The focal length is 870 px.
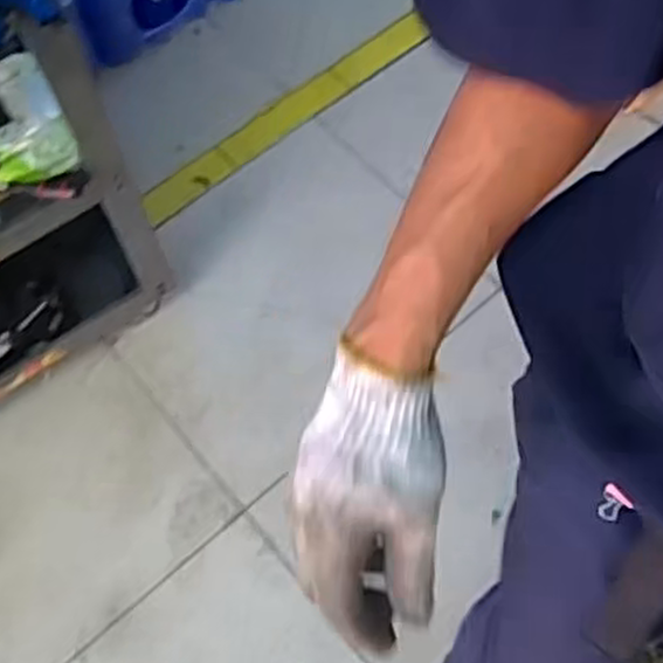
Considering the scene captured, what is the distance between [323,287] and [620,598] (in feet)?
3.49

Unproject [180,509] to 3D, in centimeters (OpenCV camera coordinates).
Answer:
(-24.3, 28.5, 143.7)

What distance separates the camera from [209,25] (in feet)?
6.06

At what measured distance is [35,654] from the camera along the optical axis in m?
1.36

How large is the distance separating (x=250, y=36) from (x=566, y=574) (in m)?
1.58

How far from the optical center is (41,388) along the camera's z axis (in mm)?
1516

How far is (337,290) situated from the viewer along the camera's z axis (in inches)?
63.06

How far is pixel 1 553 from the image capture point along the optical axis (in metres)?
1.43

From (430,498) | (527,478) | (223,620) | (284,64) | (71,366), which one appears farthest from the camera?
(284,64)

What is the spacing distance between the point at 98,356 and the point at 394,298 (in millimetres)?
1173

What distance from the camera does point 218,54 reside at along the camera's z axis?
73.17 inches

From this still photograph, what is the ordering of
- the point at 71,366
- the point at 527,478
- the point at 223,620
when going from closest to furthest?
the point at 527,478 < the point at 223,620 < the point at 71,366

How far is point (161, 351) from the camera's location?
153.6 cm

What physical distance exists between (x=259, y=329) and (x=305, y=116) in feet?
1.66

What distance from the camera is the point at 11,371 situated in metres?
1.37

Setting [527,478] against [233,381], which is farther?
[233,381]

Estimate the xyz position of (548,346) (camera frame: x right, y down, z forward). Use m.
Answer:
(0.124, 0.008, 0.492)

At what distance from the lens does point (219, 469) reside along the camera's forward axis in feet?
4.79

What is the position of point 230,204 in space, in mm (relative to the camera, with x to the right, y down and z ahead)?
(-193, -246, 1658)

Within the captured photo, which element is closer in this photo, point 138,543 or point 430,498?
point 430,498

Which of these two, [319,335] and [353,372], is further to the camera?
[319,335]

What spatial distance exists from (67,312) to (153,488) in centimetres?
32.0

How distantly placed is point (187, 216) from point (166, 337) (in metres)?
0.24
